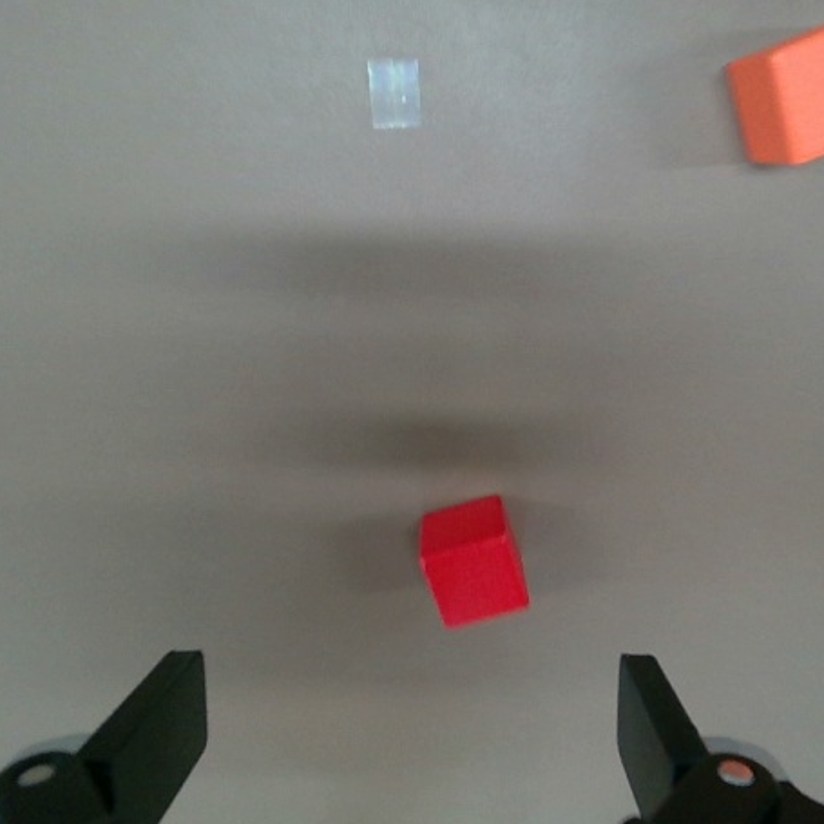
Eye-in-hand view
Q1. A person faces the camera. To push the red block at 471,558 toward the orange block at 817,93, which way should they slide it, their left or right?
A: right
B: left
A1. B

Q2. If image x increased to the left instead, would the x of the red block at 471,558 minus the x of the orange block at 817,93 be negative or positive?
A: positive
B: negative
A2. A

